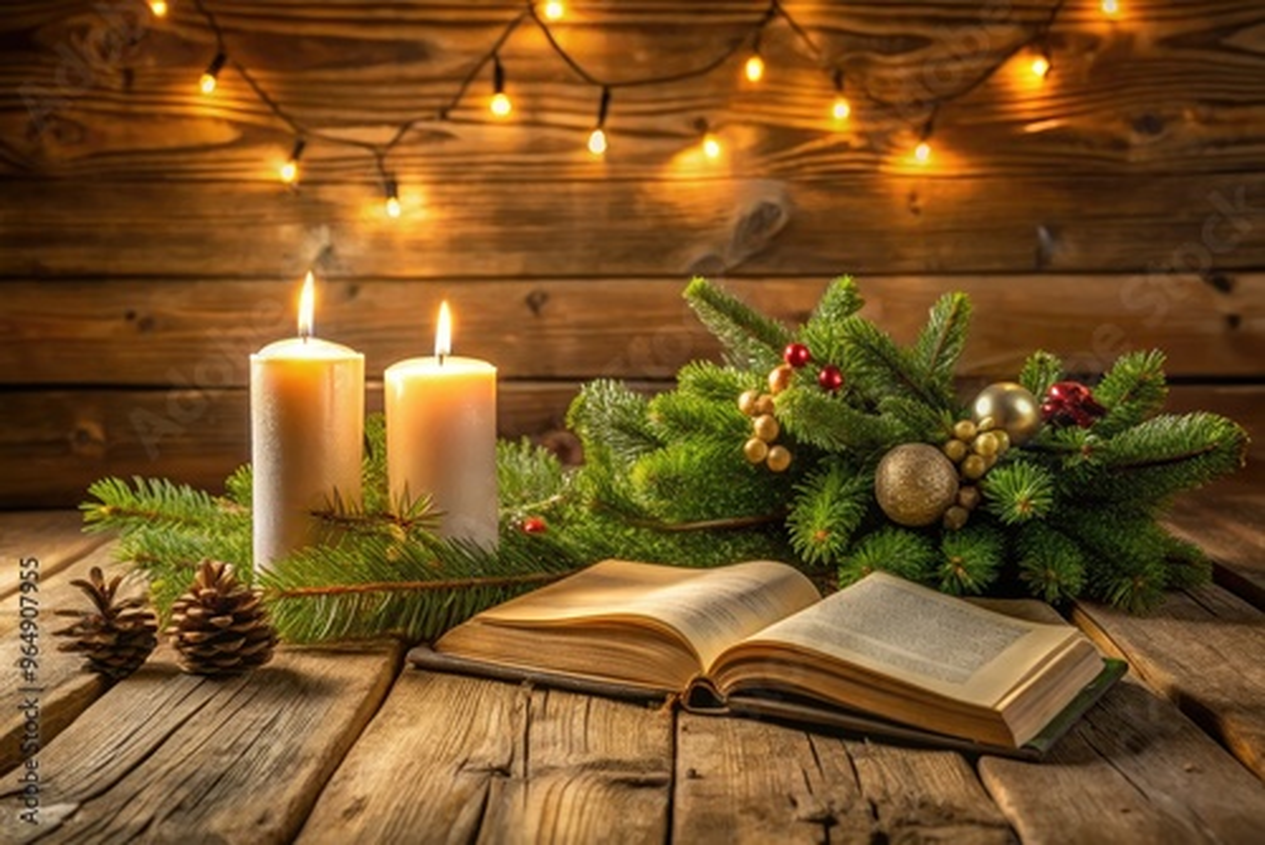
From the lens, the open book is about 4.0 ft away.
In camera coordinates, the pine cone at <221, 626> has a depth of 4.2 ft.
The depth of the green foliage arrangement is 5.0 ft.
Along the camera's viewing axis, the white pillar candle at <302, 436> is 4.5 ft out.
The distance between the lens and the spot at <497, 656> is 4.3 ft.
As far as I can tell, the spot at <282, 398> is 4.5 ft from the camera.
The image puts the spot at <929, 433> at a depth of 4.9 ft.
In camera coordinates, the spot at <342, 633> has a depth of 4.4 ft.
